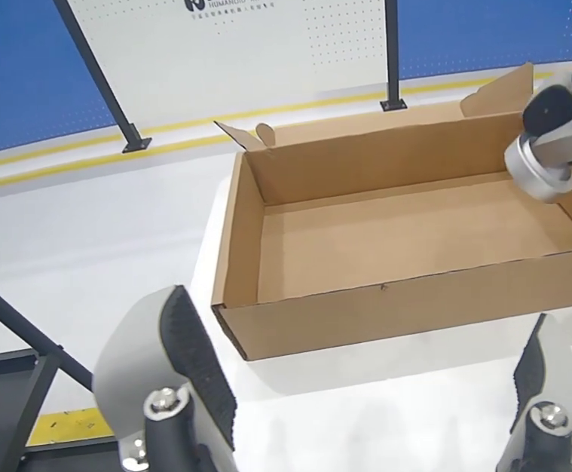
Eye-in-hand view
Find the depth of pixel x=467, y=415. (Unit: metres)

0.203m

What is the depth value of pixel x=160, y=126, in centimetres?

192.9cm

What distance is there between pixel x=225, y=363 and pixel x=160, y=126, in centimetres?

184.7cm

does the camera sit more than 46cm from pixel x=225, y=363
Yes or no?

No

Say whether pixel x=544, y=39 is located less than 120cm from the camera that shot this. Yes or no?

No

